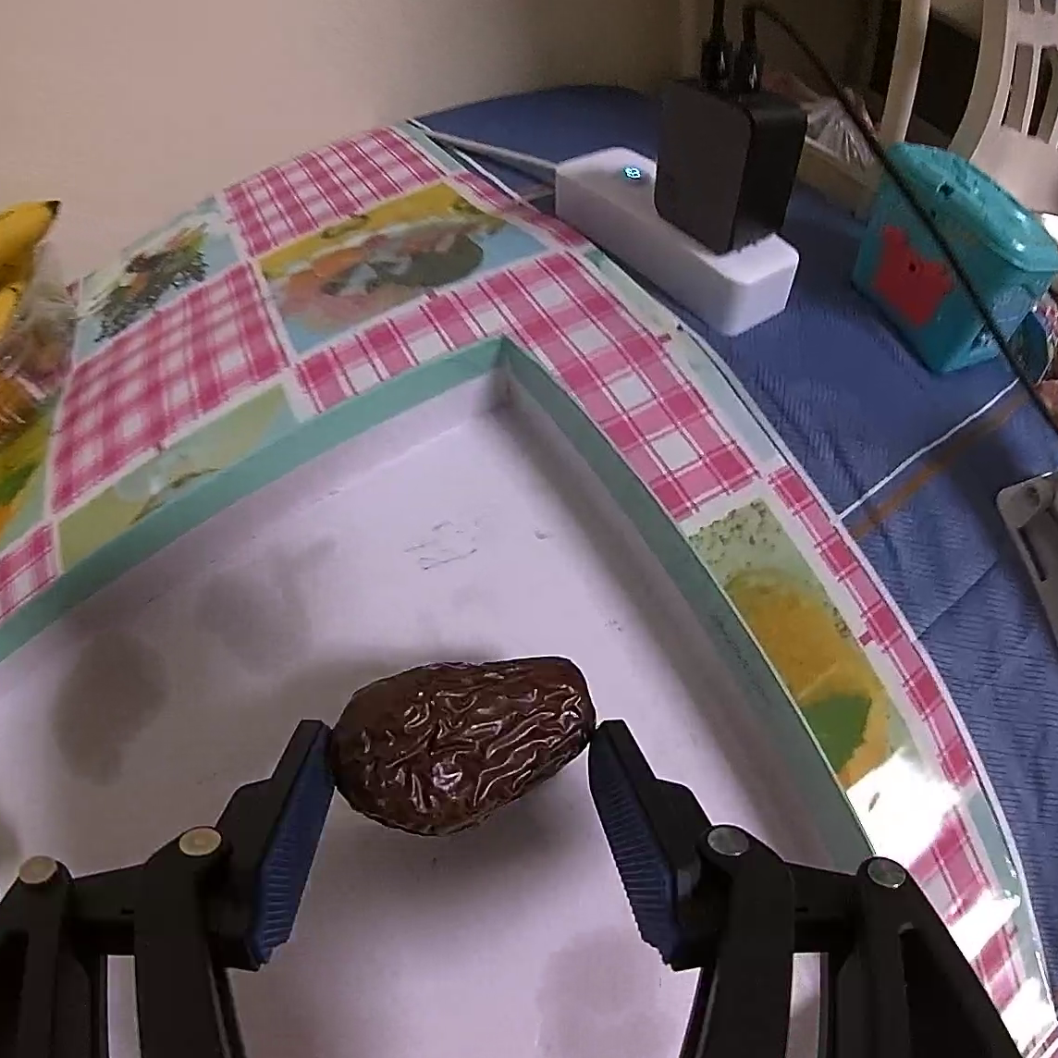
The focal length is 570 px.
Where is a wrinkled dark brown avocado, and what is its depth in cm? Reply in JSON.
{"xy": [464, 756], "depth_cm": 10.2}
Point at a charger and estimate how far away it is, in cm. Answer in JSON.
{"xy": [719, 173], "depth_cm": 14.2}
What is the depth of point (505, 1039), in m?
0.11
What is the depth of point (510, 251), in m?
0.21
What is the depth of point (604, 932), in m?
0.12
